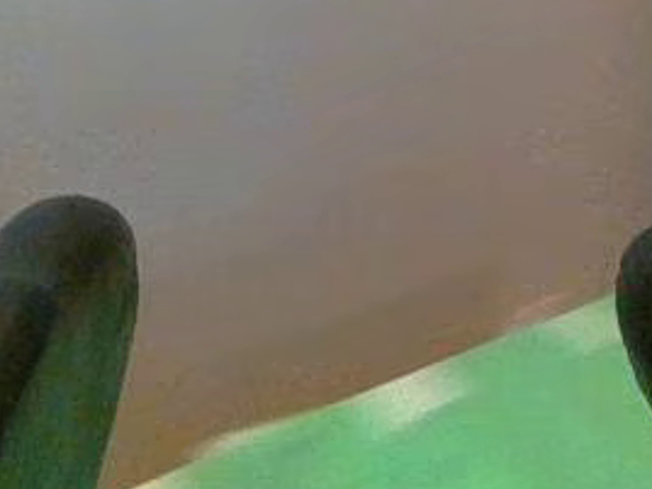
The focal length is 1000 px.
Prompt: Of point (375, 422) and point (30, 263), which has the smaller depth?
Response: Point (30, 263)

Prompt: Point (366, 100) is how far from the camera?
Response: 86.9 centimetres

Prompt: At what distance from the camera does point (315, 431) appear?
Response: 49.8 centimetres

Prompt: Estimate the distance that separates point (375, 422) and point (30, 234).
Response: 41.9 centimetres

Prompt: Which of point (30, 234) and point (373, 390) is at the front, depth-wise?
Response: Point (30, 234)

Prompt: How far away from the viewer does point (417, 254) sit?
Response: 97.4 centimetres

